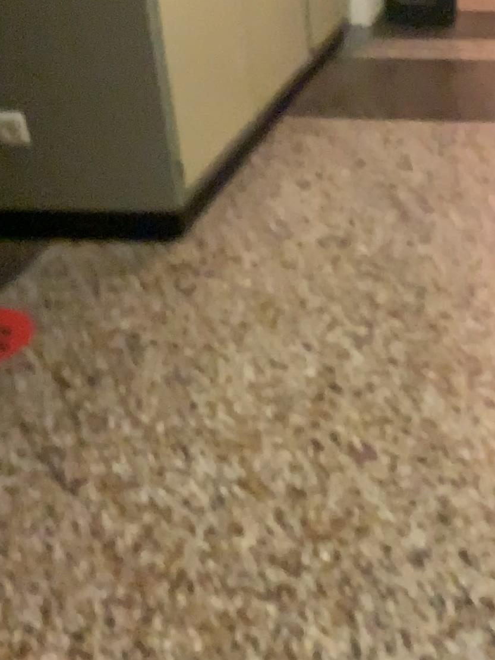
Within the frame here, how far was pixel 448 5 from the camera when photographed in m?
4.74

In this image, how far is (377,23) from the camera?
4618mm

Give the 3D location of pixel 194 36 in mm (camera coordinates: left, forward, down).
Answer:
(148, 2816, -828)

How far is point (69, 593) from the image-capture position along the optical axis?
5.68 ft

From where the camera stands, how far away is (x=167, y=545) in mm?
1815

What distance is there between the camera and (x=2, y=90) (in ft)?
9.14

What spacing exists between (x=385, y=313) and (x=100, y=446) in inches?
32.6

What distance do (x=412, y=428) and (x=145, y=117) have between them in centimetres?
122

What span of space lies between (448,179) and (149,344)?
4.17 ft

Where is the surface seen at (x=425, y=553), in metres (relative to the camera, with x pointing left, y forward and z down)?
(-0.33, 1.72, 0.41)

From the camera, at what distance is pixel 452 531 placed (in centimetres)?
176

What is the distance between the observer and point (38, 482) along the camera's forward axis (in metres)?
2.02

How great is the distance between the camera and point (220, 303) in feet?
8.51

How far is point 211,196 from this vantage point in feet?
10.5

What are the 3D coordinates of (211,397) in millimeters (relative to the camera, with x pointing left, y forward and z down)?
(82, 2217, 156)
